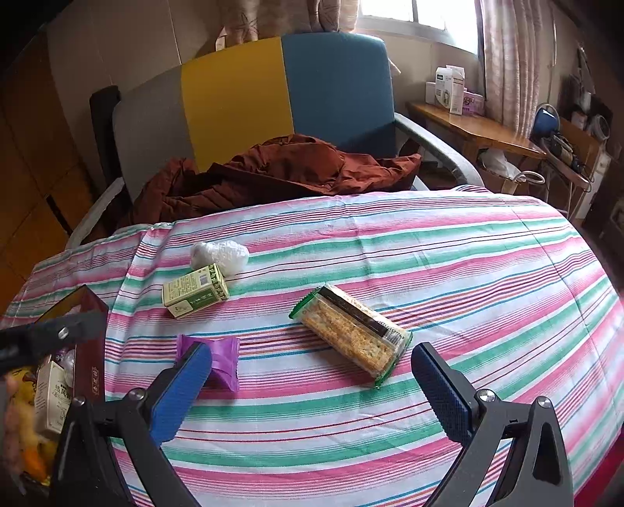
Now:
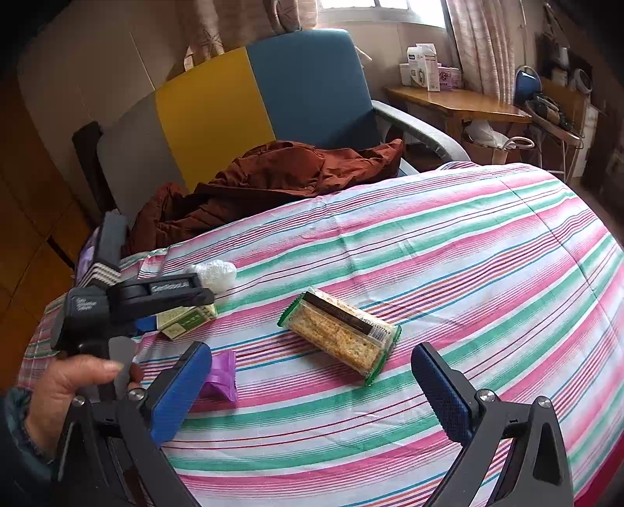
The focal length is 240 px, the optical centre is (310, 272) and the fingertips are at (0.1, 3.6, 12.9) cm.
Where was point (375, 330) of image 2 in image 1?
[390, 333]
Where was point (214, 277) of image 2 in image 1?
[225, 258]
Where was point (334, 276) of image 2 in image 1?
[349, 276]
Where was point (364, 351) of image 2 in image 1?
[378, 353]
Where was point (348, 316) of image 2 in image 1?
[364, 316]
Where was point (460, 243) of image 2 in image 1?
[471, 262]
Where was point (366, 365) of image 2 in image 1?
[379, 367]
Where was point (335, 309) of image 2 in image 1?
[352, 308]
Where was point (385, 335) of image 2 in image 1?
[399, 340]
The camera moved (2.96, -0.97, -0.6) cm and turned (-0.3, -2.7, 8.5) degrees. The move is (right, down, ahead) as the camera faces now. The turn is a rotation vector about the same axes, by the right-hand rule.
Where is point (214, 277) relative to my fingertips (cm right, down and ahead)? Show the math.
Match in image 1: (225, 258)
Lens distortion: too large to triangulate
Depth by eye ≈ 26.8 cm
Right of the camera ≈ -11.4 cm
Down from the camera ≈ 0.5 cm
Offset = (right, down, depth) − fingertips = (-11.4, 0.5, 26.8) − (0.1, 3.6, 12.9) = (-11.5, -3.1, 13.9) cm
Between the fingers? no
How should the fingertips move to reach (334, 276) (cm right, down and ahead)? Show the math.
Match in image 1: (349, 276)
Lens distortion: small
With the camera's turn undone = (349, 276) rotated by (0.3, 2.7, -8.5) degrees = (361, 268)
Disparity in x = 361 − 334 = 27 px
Pixels from centre = 361 − 310 = 51 px
Depth = (focal length × move right − pixels from centre × move ahead) / disparity = (240 × 2.96 − 51 × (-0.6)) / 27 = (710.4 − (-30.6)) / 27 = 741 / 27 = 27.4 cm
Right of the camera = (x − centre x) × depth / focal length = (334 − 310) × 27.4 / 240 = 2.7 cm
Down from the camera = (y − centre y) × depth / focal length = (276 − 272) × 27.4 / 240 = 0.5 cm
Offset = (right, down, depth) − fingertips = (2.7, 0.5, 27.4) − (0.1, 3.6, 12.9) = (2.6, -3.1, 14.5) cm
Between the fingers? no
